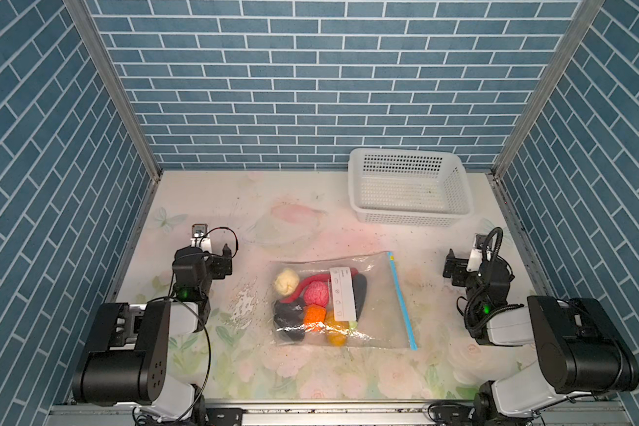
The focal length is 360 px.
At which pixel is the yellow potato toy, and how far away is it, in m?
(336, 331), 0.825 m
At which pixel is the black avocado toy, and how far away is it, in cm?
(288, 318), 83.0 cm
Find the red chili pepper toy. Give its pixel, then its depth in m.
(299, 291), 0.893 m
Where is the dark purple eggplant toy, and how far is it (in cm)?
(359, 287), 93.8 cm
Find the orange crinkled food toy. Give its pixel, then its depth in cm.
(314, 313), 86.2 cm
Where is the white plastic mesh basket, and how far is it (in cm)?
(399, 187), 118.9 cm
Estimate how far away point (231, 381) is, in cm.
81.5
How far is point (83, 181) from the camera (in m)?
0.878
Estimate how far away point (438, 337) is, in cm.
88.2
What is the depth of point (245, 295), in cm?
94.6
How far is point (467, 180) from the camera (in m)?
1.077
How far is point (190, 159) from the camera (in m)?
1.238
